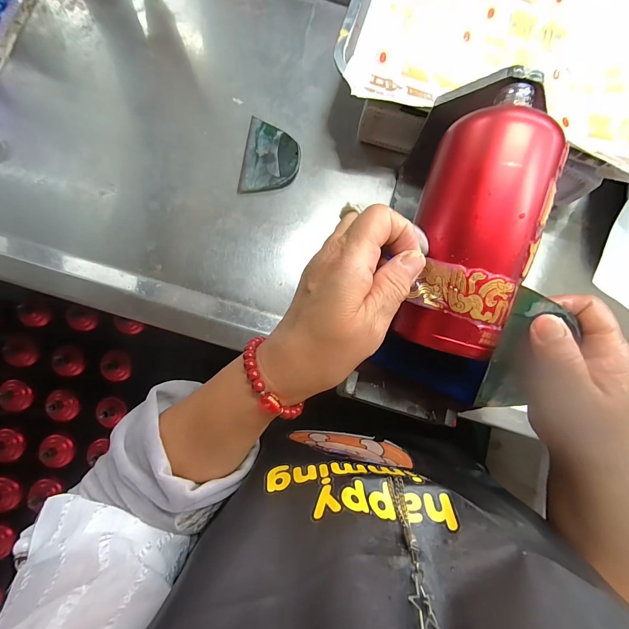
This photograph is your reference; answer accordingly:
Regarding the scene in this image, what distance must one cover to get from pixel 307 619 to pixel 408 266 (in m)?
0.18

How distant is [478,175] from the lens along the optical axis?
0.695ft

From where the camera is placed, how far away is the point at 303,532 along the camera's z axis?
0.588 feet

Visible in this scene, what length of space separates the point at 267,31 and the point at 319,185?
0.685 ft

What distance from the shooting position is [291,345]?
0.17m

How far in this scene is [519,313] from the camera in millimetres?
208

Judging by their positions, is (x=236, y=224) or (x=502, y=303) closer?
(x=502, y=303)

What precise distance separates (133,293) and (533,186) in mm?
343

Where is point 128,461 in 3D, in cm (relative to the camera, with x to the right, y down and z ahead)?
(-12.7, 10.0, 21.2)

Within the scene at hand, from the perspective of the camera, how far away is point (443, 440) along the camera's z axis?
1.225 feet

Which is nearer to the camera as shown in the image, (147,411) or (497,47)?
(147,411)

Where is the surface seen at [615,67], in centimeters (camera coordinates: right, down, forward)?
(30.1, -24.7, 31.0)

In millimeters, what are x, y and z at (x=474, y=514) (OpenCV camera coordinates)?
(99, 123, 191)

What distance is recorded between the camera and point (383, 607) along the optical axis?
0.14 meters

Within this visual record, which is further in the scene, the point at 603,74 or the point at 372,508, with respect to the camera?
the point at 603,74

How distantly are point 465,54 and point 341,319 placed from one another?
0.33 meters

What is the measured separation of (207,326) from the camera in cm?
30.2

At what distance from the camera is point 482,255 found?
0.693 ft

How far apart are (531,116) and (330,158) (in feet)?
0.62

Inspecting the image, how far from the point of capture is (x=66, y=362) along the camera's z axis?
690mm

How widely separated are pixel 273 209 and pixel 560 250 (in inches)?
12.62
